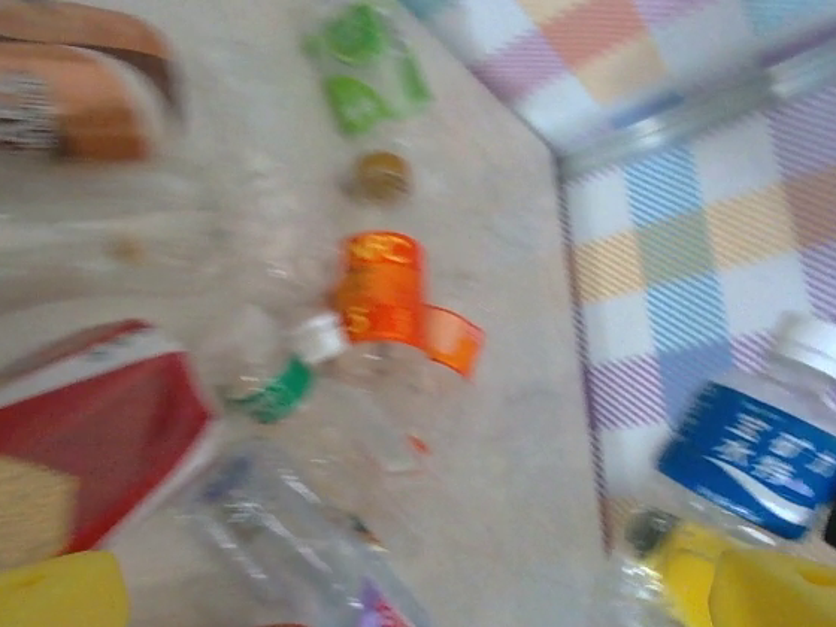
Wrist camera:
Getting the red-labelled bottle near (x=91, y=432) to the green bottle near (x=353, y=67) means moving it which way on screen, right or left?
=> right
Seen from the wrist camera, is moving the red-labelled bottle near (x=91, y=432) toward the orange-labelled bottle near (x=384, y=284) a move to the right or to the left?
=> right
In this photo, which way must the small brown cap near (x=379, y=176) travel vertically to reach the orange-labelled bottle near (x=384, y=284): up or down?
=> down
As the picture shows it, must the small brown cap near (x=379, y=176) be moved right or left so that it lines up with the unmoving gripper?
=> right
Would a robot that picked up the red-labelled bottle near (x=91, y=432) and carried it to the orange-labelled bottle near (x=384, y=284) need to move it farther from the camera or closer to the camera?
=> farther
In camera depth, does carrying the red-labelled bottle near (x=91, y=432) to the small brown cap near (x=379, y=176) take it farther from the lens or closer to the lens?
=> farther
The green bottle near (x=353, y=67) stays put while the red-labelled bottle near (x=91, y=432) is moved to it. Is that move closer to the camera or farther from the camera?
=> farther
